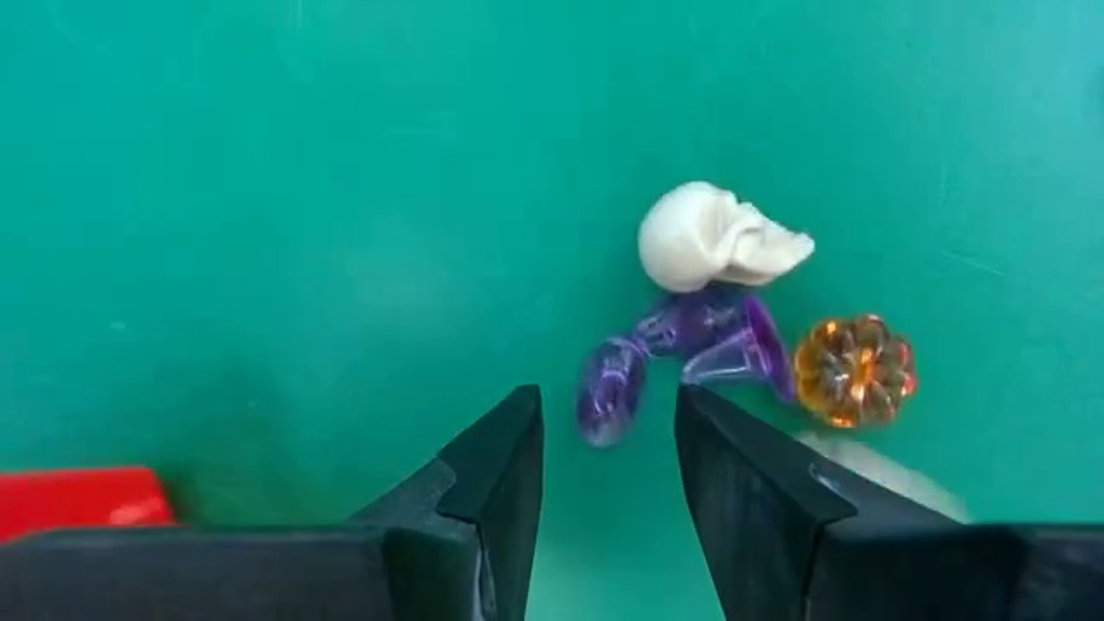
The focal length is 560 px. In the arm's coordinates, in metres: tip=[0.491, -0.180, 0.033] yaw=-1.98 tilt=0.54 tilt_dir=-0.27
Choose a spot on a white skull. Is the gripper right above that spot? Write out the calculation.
White skull: pixel (716, 240)
Spot straight below the gripper: (609, 413)
Error right in the image ≈ 0.021 m
Error up in the image ≈ 0.032 m
Image right, in the arm's axes = (cos(yaw), sin(yaw)) = (cos(-1.98), sin(-1.98)) = (-0.398, -0.917)
Image up, in the arm's axes = (-sin(yaw), cos(yaw)) = (0.917, -0.398)
Move = error right × image right + error up × image up = 0.021 × (-0.398, -0.917) + 0.032 × (0.917, -0.398) = (0.021, -0.032) m
Goal = tip + move = (0.491, -0.180) + (0.021, -0.032) = (0.512, -0.212) m
Length of the move = √(0.021² + (-0.032)²) = 0.038 m
Lined up (within 0.02 m)? 0.038 ≥ 0.02, so no
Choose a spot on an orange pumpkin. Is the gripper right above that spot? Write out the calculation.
Orange pumpkin: pixel (849, 366)
Spot straight below the gripper: (609, 413)
Error right in the image ≈ 0.048 m
Error up in the image ≈ 0.009 m
Image right, in the arm's axes = (cos(yaw), sin(yaw)) = (cos(-1.98), sin(-1.98)) = (-0.398, -0.917)
Image up, in the arm's axes = (-sin(yaw), cos(yaw)) = (0.917, -0.398)
Move = error right × image right + error up × image up = 0.048 × (-0.398, -0.917) + 0.009 × (0.917, -0.398) = (-0.011, -0.048) m
Goal = tip + move = (0.491, -0.180) + (-0.011, -0.048) = (0.480, -0.228) m
Length of the move = √((-0.011)² + (-0.048)²) = 0.049 m
Lined up (within 0.02 m)? 0.049 ≥ 0.02, so no
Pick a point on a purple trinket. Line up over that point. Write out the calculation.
Purple trinket: pixel (680, 337)
Spot straight below the gripper: (609, 413)
Error right in the image ≈ 0.015 m
Error up in the image ≈ 0.015 m
Image right, in the arm's axes = (cos(yaw), sin(yaw)) = (cos(-1.98), sin(-1.98)) = (-0.398, -0.917)
Image up, in the arm's axes = (-sin(yaw), cos(yaw)) = (0.917, -0.398)
Move = error right × image right + error up × image up = 0.015 × (-0.398, -0.917) + 0.015 × (0.917, -0.398) = (0.008, -0.020) m
Goal = tip + move = (0.491, -0.180) + (0.008, -0.020) = (0.499, -0.200) m
Length of the move = √(0.008² + (-0.020)²) = 0.022 m
Lined up to begin with (within 0.02 m)? 0.022 ≥ 0.02, so no
